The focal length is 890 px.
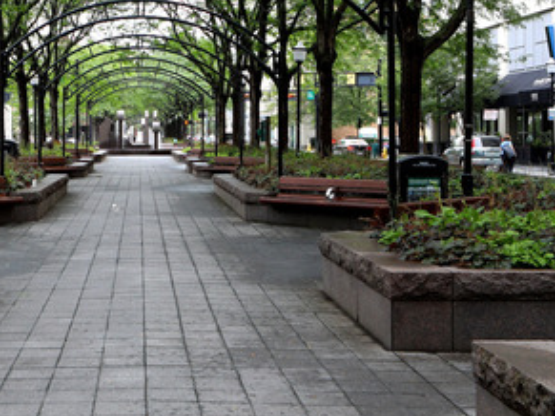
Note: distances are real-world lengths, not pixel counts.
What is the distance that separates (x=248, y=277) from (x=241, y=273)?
1.09 feet

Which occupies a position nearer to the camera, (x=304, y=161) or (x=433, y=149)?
(x=304, y=161)

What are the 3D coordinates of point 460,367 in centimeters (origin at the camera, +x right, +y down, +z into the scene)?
(138, 122, 737)

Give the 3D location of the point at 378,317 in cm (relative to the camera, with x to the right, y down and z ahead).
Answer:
(85, 94, 810)

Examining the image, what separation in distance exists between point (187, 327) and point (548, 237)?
10.8 ft

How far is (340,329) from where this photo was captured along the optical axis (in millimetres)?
8662

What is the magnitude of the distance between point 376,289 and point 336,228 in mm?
9330

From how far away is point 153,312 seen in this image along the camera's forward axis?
9121 mm

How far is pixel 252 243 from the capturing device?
15222 mm

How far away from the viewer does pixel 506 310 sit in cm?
767

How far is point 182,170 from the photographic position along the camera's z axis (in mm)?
44089

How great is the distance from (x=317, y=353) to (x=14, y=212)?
11795 millimetres

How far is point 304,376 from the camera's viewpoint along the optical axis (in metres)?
6.90

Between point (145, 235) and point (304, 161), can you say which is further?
point (304, 161)

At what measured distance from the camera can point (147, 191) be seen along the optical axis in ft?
91.9

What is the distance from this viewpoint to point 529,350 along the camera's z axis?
5559mm

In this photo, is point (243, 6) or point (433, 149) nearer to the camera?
point (243, 6)

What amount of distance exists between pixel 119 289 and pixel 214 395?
447cm

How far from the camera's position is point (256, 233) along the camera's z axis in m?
16.6

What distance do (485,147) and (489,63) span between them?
391 inches

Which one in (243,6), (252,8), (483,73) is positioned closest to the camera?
(243,6)

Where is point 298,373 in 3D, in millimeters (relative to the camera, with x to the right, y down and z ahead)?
(136, 1244, 6996)

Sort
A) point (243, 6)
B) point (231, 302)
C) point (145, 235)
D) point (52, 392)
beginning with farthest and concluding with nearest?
point (243, 6) → point (145, 235) → point (231, 302) → point (52, 392)
